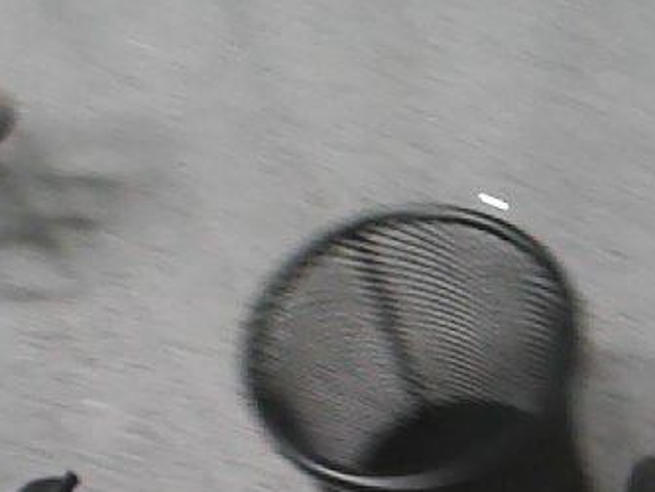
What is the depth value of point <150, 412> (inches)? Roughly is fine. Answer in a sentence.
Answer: The distance from the camera to point <150, 412> is 15 inches.
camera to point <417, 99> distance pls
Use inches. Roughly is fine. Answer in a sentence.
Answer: Seen from the camera, point <417, 99> lies at a depth of 18 inches.
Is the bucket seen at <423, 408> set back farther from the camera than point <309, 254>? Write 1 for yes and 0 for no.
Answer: 1
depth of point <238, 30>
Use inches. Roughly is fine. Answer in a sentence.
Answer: From the viewpoint of this photo, point <238, 30> is 21 inches away.
